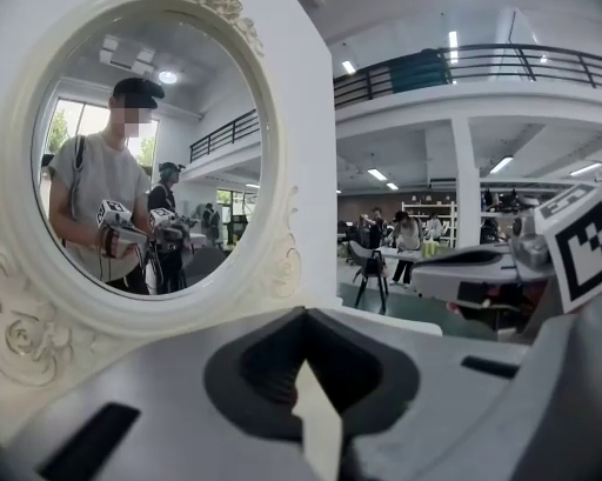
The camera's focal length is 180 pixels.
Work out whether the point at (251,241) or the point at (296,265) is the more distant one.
Comparing how far the point at (251,241) and the point at (296,265) are from the camera, the farther is the point at (296,265).
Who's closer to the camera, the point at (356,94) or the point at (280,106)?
Between the point at (356,94) and the point at (280,106), the one closer to the camera is the point at (280,106).
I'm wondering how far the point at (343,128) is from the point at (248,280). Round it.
Between the point at (248,280) and the point at (343,128), the distance is 286 centimeters.
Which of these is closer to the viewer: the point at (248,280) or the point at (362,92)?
Of the point at (248,280) and the point at (362,92), nearest the camera position is the point at (248,280).
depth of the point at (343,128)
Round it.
The distance between the lens and the point at (343,128) is 241 centimeters.
